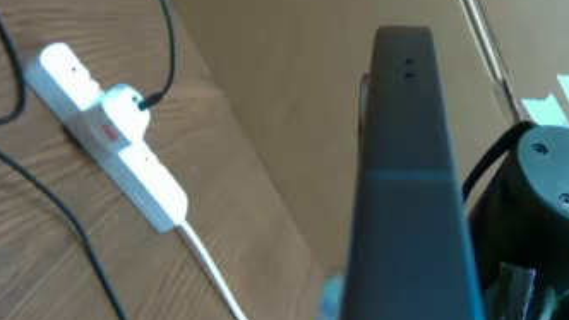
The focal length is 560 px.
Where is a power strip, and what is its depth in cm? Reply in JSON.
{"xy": [103, 117], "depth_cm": 50.0}
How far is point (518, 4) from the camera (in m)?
0.897
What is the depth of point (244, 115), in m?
0.978
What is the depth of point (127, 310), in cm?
48.9
